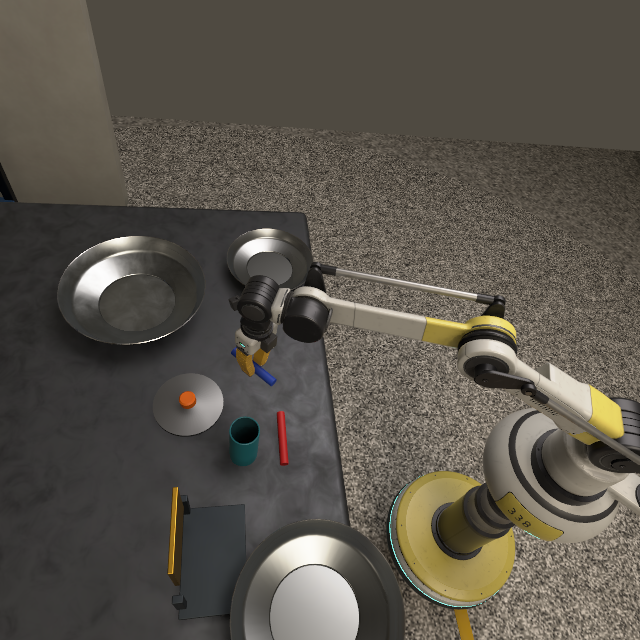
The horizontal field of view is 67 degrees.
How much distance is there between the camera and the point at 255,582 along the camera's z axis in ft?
3.398

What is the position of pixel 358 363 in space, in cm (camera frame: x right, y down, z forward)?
(19.5, 22.0, 244.8)

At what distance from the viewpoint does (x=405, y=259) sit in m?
2.939

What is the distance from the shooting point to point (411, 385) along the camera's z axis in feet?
7.932

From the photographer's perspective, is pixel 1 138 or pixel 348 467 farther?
pixel 1 138

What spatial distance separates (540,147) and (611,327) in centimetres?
180.1

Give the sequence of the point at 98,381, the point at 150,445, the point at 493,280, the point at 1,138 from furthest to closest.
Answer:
the point at 493,280 → the point at 1,138 → the point at 98,381 → the point at 150,445

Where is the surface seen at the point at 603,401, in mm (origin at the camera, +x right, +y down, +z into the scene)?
(557, 160, 951)

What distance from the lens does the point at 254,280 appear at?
3.090ft

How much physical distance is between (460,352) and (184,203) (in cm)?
245.0

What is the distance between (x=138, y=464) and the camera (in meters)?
1.171

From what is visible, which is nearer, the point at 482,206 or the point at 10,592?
the point at 10,592

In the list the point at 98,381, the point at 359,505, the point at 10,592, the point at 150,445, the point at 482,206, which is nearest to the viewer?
the point at 10,592

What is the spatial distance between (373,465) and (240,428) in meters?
1.125

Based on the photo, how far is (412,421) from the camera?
230.1cm

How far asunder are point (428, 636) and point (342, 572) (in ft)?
3.242

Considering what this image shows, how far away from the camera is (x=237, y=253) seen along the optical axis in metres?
1.590

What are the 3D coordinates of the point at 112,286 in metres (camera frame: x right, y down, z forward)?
(-0.627, -0.101, 1.462)

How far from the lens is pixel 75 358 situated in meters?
1.310

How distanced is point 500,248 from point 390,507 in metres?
1.945

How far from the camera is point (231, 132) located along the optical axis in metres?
3.434

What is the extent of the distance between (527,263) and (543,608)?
1.953m

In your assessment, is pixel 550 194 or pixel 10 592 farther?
pixel 550 194
